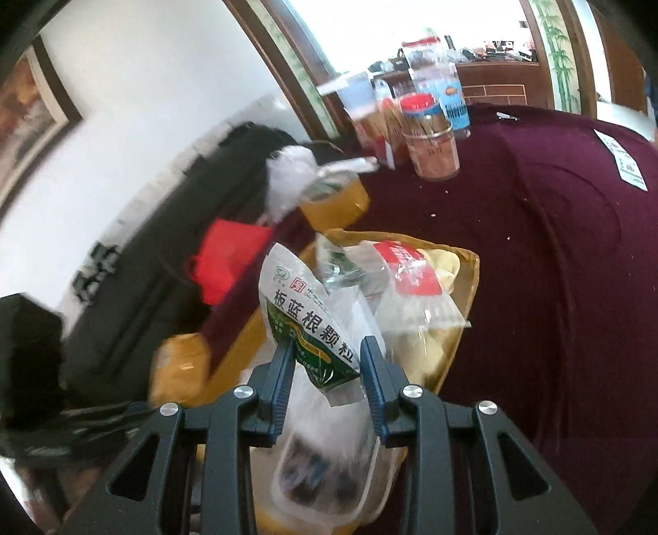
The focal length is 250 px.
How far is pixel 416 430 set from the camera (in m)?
0.062

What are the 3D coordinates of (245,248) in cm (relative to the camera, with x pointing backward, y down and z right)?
(-82.8, -9.7, -28.0)

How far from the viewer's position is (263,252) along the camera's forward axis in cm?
43.4

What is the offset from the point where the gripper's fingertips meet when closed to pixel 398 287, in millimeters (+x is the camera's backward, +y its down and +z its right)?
(-57, -29, 52)

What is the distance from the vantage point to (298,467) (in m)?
0.130

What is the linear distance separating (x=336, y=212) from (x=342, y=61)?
1430mm

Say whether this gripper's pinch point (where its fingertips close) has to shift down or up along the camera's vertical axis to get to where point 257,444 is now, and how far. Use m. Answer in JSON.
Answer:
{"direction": "down", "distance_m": 0.019}

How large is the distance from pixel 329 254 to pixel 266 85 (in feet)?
5.504

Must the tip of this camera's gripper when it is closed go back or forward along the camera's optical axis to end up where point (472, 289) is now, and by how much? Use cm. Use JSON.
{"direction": "forward", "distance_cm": 6.0}

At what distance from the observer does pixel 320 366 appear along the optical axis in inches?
4.39

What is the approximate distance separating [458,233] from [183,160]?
1433mm

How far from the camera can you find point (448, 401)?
173 mm

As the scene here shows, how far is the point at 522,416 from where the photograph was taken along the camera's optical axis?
13.2cm

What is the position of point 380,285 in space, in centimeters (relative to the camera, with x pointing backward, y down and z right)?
(-19.5, 0.7, 4.1)

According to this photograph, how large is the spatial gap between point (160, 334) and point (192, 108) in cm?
123.0

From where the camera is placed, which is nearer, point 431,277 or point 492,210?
point 431,277

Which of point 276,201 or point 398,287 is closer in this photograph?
point 398,287

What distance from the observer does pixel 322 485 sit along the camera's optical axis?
0.115 metres

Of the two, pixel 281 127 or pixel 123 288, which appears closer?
pixel 123 288

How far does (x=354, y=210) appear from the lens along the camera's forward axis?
0.373 meters

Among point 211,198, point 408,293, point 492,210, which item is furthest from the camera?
point 211,198

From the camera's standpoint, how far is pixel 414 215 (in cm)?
33.2

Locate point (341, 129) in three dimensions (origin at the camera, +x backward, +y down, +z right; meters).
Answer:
(-1.409, -0.932, 0.083)

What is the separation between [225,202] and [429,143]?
3.539ft

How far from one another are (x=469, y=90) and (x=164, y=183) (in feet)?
5.204

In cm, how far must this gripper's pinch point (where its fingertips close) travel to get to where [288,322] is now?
2.7

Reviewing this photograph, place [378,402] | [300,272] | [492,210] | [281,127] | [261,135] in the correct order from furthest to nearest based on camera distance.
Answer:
[281,127]
[261,135]
[492,210]
[300,272]
[378,402]
